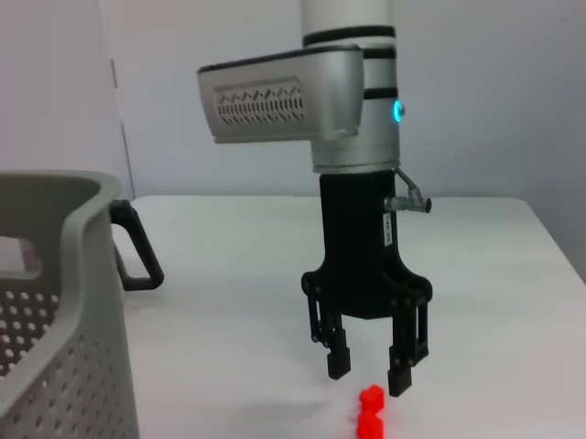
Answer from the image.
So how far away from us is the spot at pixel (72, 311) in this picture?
0.224 meters
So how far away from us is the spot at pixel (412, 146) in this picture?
0.818 meters
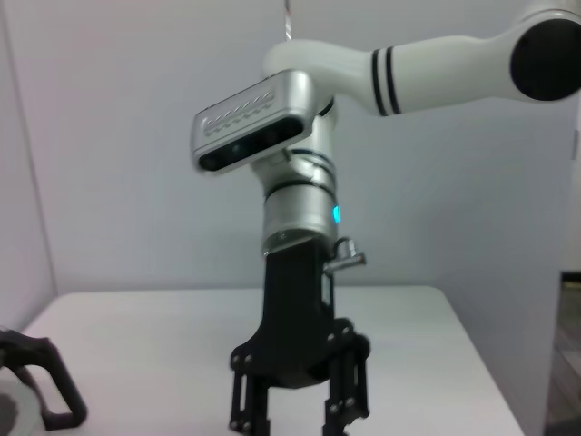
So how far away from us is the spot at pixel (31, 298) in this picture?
0.812 meters
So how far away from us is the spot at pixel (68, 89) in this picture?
0.790 meters
